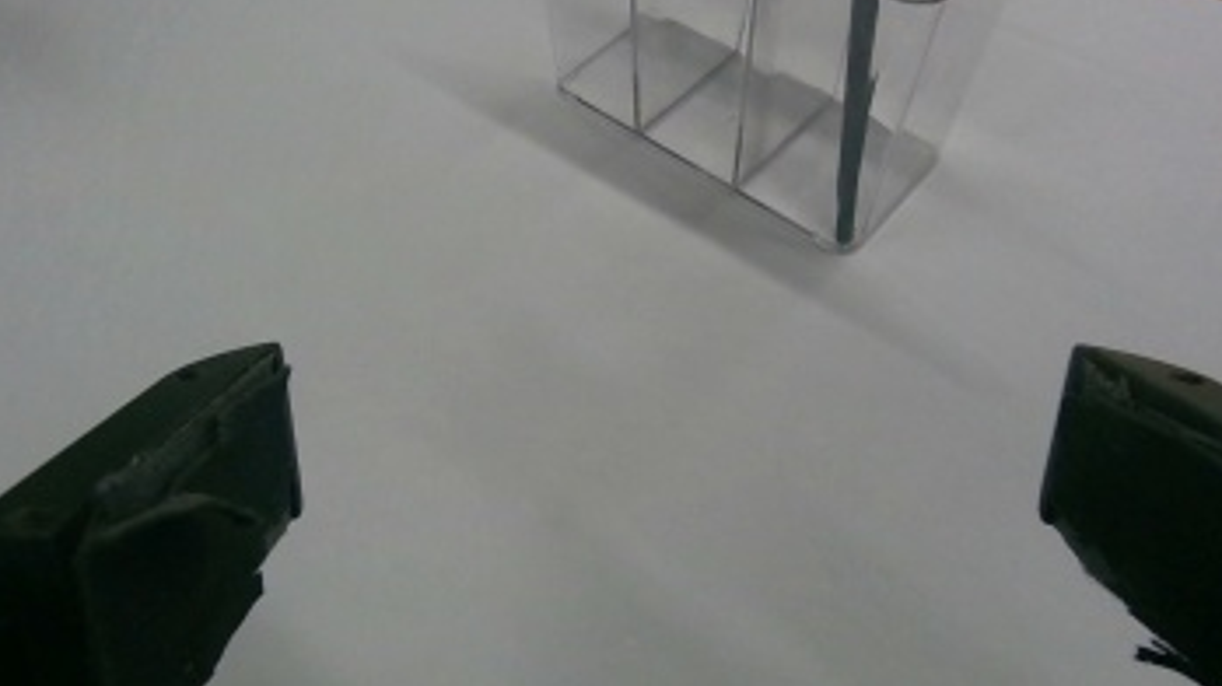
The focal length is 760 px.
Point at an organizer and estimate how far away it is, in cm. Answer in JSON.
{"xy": [712, 8], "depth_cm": 19.8}
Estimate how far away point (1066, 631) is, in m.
0.170
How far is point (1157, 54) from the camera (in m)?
0.268
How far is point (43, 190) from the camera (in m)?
0.275
